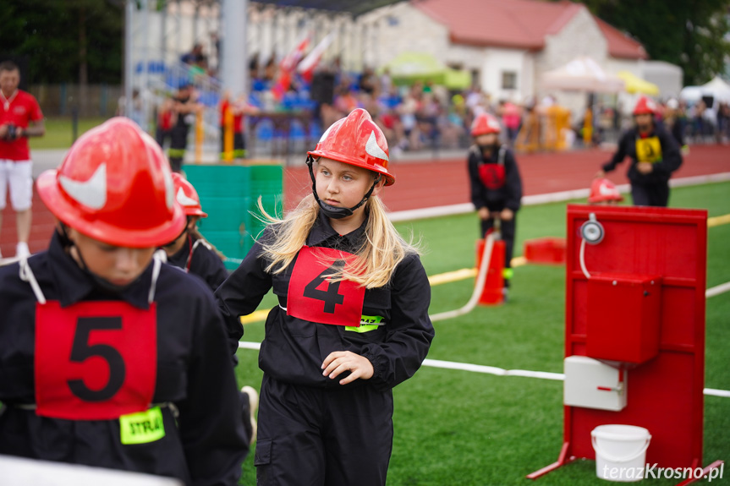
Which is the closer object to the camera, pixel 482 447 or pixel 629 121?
pixel 482 447

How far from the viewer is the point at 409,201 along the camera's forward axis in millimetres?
20453

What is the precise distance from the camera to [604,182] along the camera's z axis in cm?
944

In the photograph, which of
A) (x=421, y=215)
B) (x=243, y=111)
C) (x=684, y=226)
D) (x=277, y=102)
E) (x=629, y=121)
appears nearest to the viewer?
(x=684, y=226)

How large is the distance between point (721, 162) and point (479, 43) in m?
17.7

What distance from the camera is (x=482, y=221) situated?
35.1 feet

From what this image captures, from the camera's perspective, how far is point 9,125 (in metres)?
11.0

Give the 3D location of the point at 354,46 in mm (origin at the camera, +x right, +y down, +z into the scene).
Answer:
(-456, -8130, 38781)

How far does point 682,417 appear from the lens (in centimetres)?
529

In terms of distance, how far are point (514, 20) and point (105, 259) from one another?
56105mm

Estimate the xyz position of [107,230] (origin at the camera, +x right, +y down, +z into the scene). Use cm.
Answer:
(-59, -3, 215)

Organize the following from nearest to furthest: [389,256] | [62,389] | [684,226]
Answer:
[62,389], [389,256], [684,226]

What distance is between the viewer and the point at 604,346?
5.23 metres

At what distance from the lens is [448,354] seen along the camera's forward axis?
8055 mm

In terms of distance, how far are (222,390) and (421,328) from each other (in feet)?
3.98

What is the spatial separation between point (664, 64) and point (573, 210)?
2543 inches

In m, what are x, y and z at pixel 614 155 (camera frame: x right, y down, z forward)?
(3.17, -1.11, 11.88)

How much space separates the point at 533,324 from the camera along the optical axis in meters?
9.30

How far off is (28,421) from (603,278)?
363 centimetres

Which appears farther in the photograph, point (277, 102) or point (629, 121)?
point (629, 121)

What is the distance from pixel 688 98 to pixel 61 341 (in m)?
63.6

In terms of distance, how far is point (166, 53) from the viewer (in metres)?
29.1
